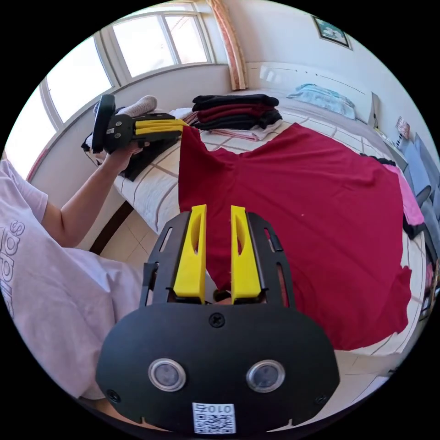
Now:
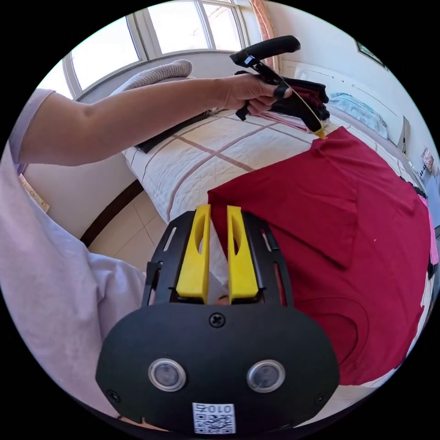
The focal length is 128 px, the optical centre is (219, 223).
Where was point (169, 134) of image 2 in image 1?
[147, 163]
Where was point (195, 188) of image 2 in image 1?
[170, 205]
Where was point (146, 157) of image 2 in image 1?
[133, 184]
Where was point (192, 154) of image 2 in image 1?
[167, 180]
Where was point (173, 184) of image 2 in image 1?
[156, 204]
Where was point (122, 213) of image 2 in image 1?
[117, 233]
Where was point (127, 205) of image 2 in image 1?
[121, 225]
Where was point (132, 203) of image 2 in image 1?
[125, 223]
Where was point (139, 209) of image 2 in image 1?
[132, 228]
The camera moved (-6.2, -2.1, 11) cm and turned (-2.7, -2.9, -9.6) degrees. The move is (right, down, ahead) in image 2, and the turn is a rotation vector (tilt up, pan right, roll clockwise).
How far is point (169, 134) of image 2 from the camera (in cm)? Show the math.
Match in image 1: (147, 163)
Lens distortion: too large to triangulate
Depth ~ 36.3 cm
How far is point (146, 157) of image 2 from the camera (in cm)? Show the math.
Match in image 1: (133, 184)
Lens distortion: too large to triangulate
Depth ~ 35.8 cm
